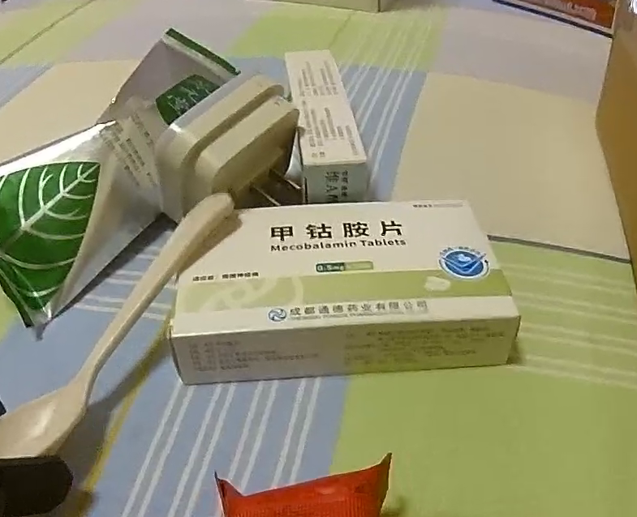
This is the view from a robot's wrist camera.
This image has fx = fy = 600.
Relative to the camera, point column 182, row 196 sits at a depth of 24.9 cm.
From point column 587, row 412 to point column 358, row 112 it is 22.3 cm.
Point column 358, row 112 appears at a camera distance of 35.6 cm.
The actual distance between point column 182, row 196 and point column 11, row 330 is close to 9.1 cm.
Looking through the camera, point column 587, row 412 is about 19.7 cm away.
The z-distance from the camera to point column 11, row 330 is 23.2 cm.
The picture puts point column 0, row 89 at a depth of 42.5 cm.
